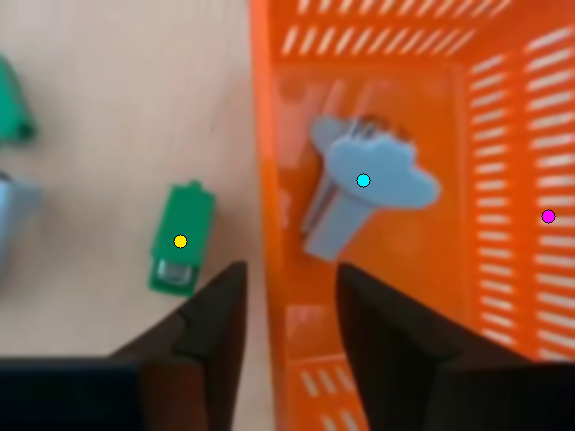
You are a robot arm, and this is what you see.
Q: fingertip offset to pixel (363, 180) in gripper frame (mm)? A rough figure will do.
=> right 24; up 21; forward 30
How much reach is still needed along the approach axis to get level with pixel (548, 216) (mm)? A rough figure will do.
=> 40
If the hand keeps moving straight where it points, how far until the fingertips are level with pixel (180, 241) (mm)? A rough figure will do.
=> 34
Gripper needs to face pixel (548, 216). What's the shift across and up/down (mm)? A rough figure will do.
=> right 98; up 5
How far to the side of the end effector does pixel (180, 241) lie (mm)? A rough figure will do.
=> left 40
